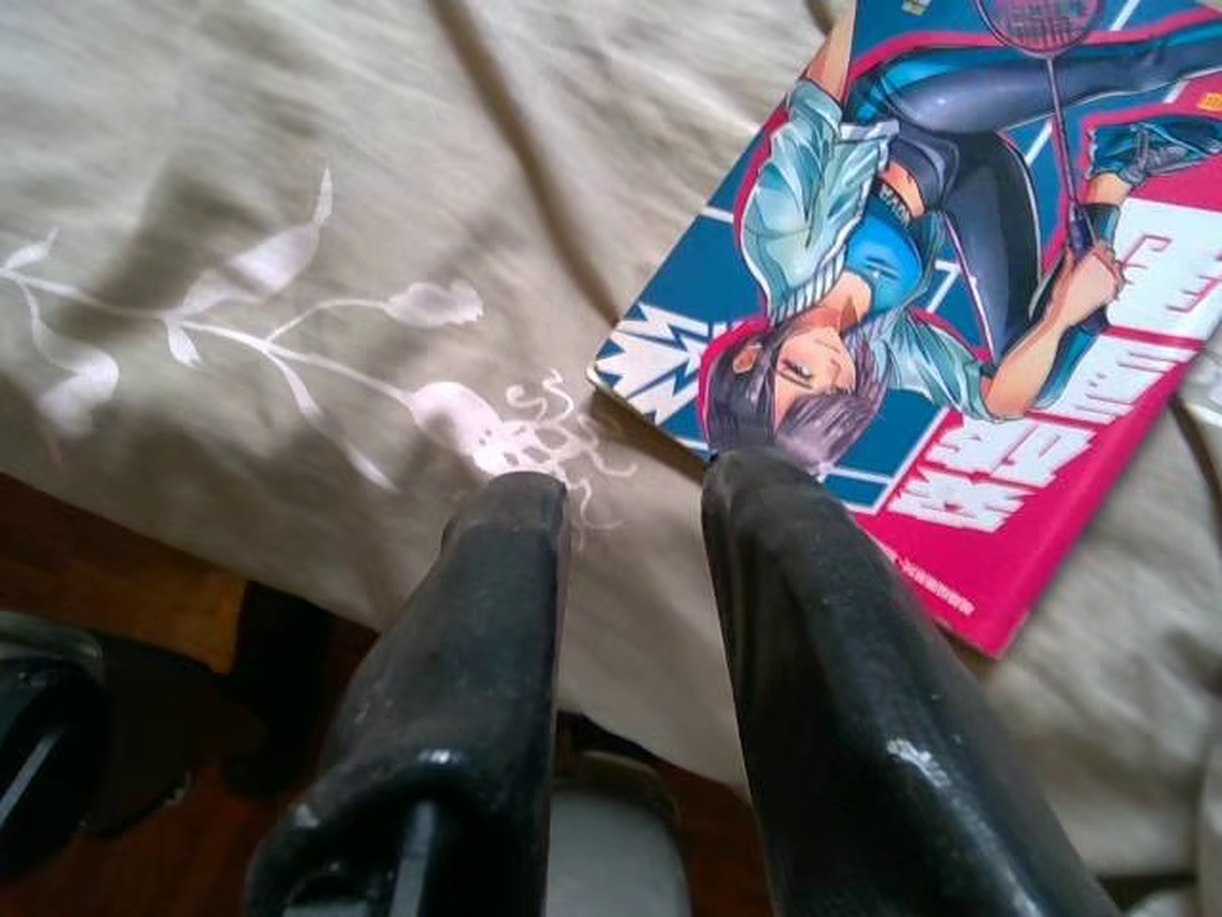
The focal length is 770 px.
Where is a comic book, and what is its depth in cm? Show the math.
Location: (955, 268)
Endpoints: (775, 107), (1175, 384)
Span in pixels = √((1175 - 775)² + (384 - 107)²) = 487 px
Physical span ≈ 15.2 cm
Depth = focal length · physical span / span in pixels = 770 · 15.2 / 487 = 24.0 cm
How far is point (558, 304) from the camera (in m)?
0.256
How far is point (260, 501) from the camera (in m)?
0.260
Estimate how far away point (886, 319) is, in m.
0.241
